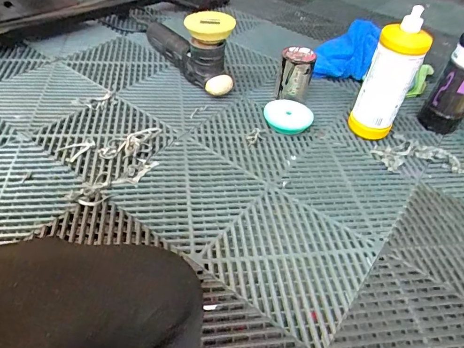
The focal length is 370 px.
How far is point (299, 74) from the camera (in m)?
0.77
